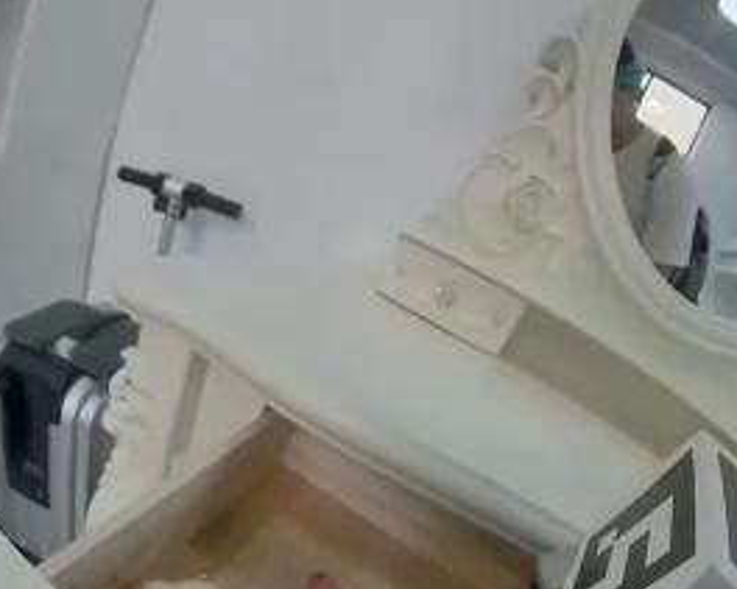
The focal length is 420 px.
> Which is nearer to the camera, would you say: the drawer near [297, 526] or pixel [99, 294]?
the drawer near [297, 526]
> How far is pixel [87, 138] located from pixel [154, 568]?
881 mm
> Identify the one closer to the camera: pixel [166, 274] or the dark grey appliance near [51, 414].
pixel [166, 274]
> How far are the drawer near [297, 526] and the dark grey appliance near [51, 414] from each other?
393 mm
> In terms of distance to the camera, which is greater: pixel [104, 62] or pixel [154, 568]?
pixel [104, 62]
